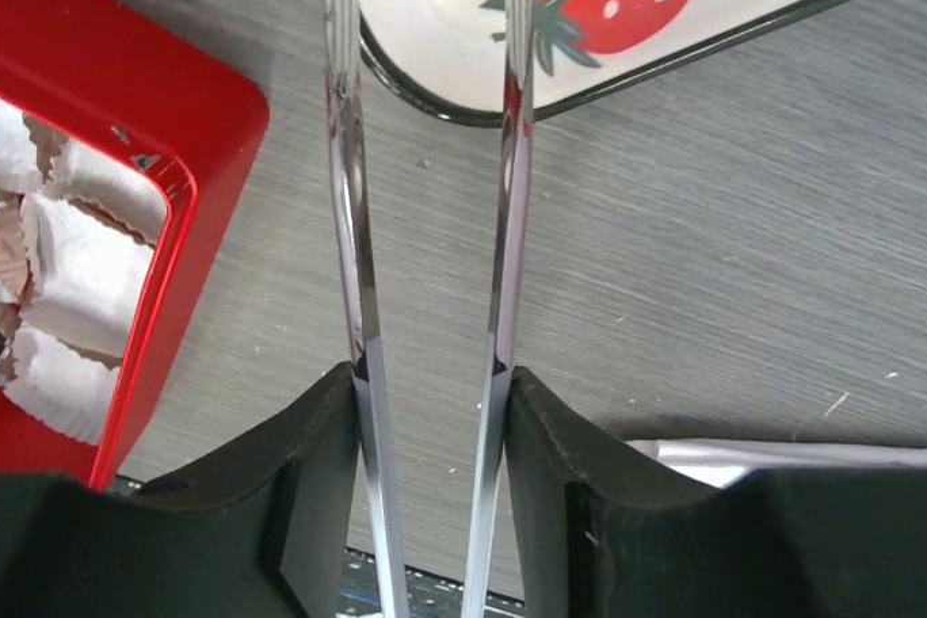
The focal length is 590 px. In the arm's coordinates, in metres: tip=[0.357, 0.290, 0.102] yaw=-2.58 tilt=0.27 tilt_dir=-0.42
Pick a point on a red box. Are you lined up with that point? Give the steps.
Red box: pixel (19, 27)
Spot straight below the gripper: (468, 206)
Gap right in the image ≈ -0.119 m
Gap up in the image ≈ 0.068 m
Image right, in the arm's axes = (cos(yaw), sin(yaw)) = (cos(-2.58), sin(-2.58)) = (-0.846, -0.533)
Image up, in the arm's axes = (-sin(yaw), cos(yaw)) = (0.533, -0.846)
Move = gap right · image right + gap up · image up = -0.119 · (-0.846, -0.533) + 0.068 · (0.533, -0.846) = (0.137, 0.006) m
Target = tip + move = (0.357, 0.290) + (0.137, 0.006) = (0.494, 0.296) m
Distance to move = √(0.137² + 0.006²) = 0.137 m
Lined up (within 0.02 m)? 0.137 ≥ 0.02, so no
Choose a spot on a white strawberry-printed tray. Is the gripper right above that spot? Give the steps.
White strawberry-printed tray: pixel (629, 21)
Spot straight below the gripper: (468, 206)
Gap right in the image ≈ 0.045 m
Gap up in the image ≈ 0.069 m
Image right, in the arm's axes = (cos(yaw), sin(yaw)) = (cos(-2.58), sin(-2.58)) = (-0.846, -0.533)
Image up, in the arm's axes = (-sin(yaw), cos(yaw)) = (0.533, -0.846)
Move = gap right · image right + gap up · image up = 0.045 · (-0.846, -0.533) + 0.069 · (0.533, -0.846) = (-0.001, -0.082) m
Target = tip + move = (0.357, 0.290) + (-0.001, -0.082) = (0.356, 0.208) m
Distance to move = √((-0.001)² + (-0.082)²) = 0.082 m
Lined up (within 0.02 m)? 0.082 ≥ 0.02, so no
